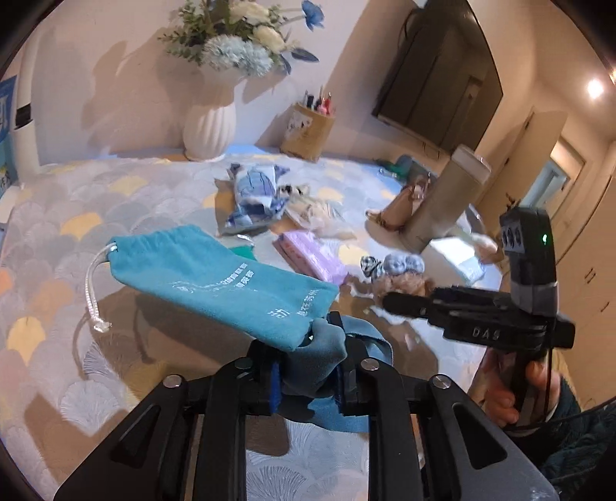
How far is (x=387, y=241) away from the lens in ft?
1.167

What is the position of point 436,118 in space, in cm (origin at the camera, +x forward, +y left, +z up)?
(58.3, -42.1, 44.5)

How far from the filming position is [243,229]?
0.247 m

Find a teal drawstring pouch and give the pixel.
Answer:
[215,277]

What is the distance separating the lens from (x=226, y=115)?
11.87 inches

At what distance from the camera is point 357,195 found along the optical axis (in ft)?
1.428

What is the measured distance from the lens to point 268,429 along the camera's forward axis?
5.12 inches

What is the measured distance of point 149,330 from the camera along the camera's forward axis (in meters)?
0.146

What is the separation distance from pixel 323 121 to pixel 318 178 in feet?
0.399

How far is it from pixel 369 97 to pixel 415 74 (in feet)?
0.489

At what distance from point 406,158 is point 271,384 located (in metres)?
0.839

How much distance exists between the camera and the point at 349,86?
465mm

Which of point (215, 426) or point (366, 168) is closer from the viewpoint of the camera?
point (215, 426)

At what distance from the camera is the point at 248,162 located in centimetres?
37.3

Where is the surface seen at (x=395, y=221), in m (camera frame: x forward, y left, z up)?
(0.371, -0.149, 0.059)

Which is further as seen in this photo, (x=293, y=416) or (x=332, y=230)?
(x=332, y=230)

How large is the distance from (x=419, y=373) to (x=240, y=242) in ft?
0.765

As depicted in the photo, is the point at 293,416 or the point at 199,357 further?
the point at 199,357

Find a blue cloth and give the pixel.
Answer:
(340, 421)
